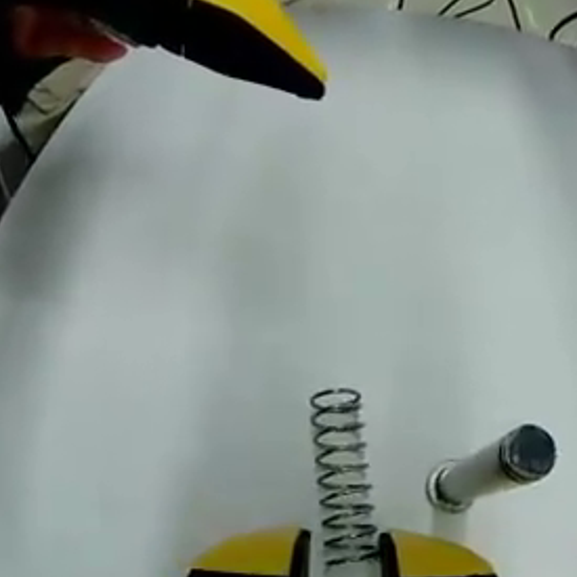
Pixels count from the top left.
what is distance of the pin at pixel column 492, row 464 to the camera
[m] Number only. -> 0.090
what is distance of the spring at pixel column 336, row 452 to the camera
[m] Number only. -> 0.138
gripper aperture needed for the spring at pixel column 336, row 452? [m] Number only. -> 0.016
